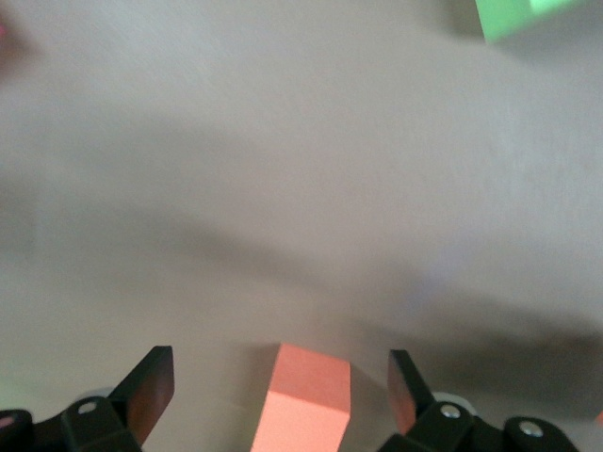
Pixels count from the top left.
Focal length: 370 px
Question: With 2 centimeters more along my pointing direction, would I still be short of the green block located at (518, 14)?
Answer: Yes.

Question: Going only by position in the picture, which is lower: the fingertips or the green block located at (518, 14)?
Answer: The fingertips.

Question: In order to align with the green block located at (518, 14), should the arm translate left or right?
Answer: Right.

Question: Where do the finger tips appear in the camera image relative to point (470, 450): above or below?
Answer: Above.

